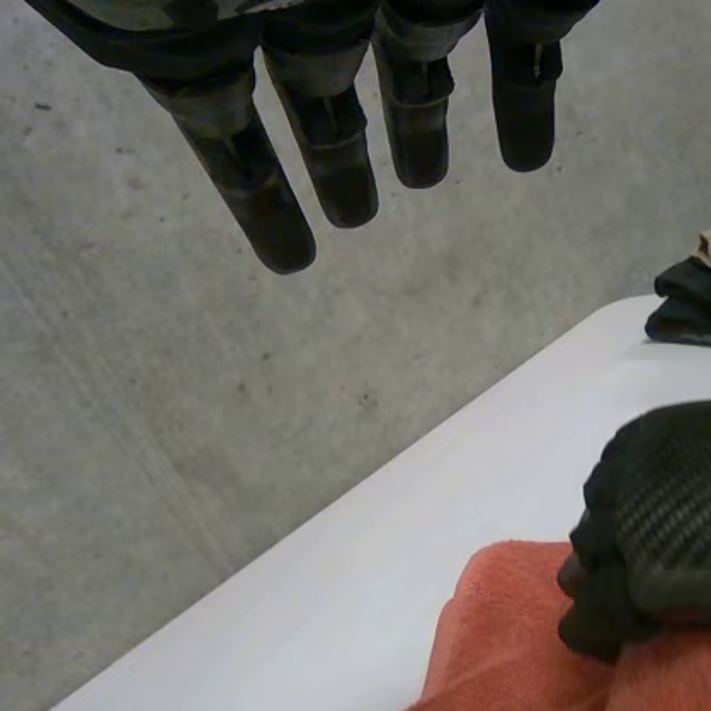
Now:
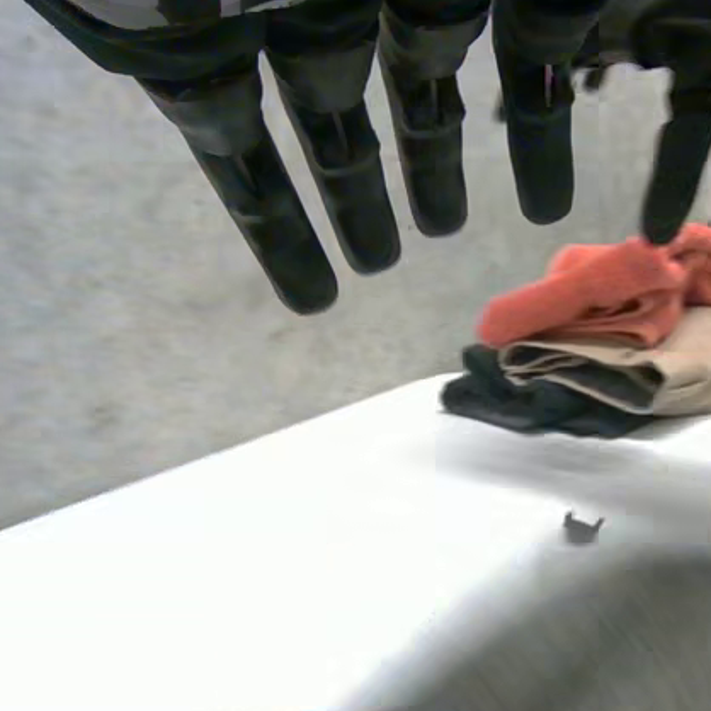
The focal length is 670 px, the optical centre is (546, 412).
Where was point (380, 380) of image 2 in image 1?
[562, 319]
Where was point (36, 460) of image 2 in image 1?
[333, 448]
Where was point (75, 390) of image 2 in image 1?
[345, 384]
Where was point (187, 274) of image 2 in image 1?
[400, 263]
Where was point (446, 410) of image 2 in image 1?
[651, 340]
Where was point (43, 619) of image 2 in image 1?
[437, 572]
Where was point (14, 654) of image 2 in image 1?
[440, 599]
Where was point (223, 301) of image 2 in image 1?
[430, 280]
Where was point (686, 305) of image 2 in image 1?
out of view
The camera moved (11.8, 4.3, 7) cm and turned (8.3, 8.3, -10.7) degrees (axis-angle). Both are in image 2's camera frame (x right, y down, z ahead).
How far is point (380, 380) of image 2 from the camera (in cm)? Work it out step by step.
In image 1: (562, 319)
Lens distortion: small
Without the rotation = (562, 319) rotated by (-8.3, -8.3, 10.7) degrees = (473, 412)
Parallax in x = 473 - 380 = 93 px
Pixels from centre = 473 - 546 = -73 px
Depth = (focal length · move right - pixels from centre · move ahead) / parallax = (670 · 11.8 - (-73) · 7) / 93 = (7906 - (-511)) / 93 = 8417 / 93 = 90.5 cm
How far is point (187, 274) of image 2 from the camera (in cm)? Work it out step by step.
In image 1: (400, 263)
Lens distortion: small
Without the rotation = (400, 263) rotated by (-8.3, -8.3, 10.7) degrees = (322, 324)
Parallax in x = 322 - 187 = 135 px
Pixels from centre = 322 - 546 = -224 px
Depth = (focal length · move right - pixels from centre · move ahead) / parallax = (670 · 11.8 - (-224) · 7) / 135 = (7906 - (-1568)) / 135 = 9474 / 135 = 70.2 cm
